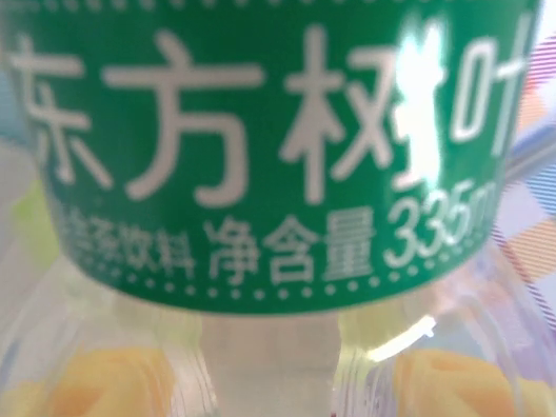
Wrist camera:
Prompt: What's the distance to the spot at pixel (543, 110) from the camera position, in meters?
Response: about 0.702 m

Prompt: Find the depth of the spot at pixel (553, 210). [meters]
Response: about 0.758 m

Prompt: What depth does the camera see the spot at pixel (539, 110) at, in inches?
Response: about 27.6 in

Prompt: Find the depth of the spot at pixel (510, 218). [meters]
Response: about 0.803 m

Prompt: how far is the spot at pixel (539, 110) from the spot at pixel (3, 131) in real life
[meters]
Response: about 0.808 m

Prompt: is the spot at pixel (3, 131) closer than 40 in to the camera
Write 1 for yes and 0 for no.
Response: 1

